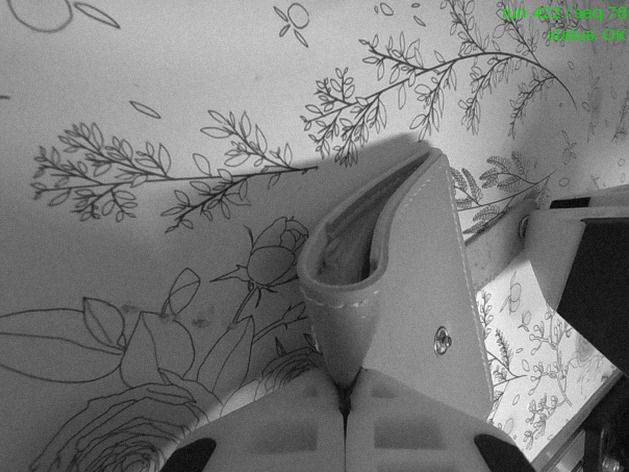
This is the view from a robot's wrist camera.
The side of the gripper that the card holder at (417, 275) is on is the right.
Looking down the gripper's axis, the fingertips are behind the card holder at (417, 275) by 0.023 m.
